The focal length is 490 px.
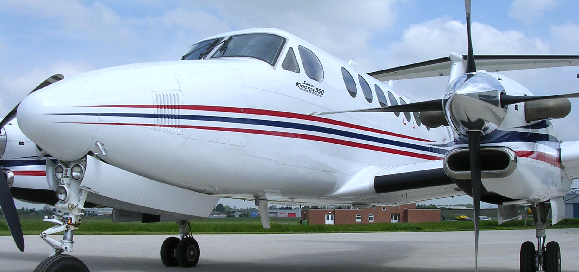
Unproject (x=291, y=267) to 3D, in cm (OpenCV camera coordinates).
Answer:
(4, 262, 966)

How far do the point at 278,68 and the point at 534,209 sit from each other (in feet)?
14.3

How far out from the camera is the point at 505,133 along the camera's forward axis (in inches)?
217

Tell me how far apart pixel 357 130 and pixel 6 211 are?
4783mm

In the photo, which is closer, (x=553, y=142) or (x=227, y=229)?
(x=553, y=142)

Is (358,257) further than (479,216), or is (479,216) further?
(358,257)

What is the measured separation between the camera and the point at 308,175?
657 centimetres

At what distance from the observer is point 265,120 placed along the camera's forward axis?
19.3ft

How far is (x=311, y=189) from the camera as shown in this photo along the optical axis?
271 inches

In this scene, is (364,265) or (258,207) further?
(364,265)

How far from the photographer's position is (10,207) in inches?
209

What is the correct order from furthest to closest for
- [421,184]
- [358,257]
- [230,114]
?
[358,257] > [421,184] > [230,114]

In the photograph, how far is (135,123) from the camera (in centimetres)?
471

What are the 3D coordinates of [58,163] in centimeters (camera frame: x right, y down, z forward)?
(-228, 27, 480)

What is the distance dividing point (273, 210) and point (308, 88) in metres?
68.3

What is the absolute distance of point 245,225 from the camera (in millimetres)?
28281

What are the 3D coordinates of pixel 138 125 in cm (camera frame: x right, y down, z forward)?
(-147, -10, 473)

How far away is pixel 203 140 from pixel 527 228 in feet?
112

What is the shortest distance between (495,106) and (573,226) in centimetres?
3404

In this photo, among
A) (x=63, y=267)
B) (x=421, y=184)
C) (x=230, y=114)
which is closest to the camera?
(x=63, y=267)

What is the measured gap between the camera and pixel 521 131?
5.68 metres

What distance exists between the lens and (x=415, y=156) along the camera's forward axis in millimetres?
9078

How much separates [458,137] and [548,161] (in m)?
1.27
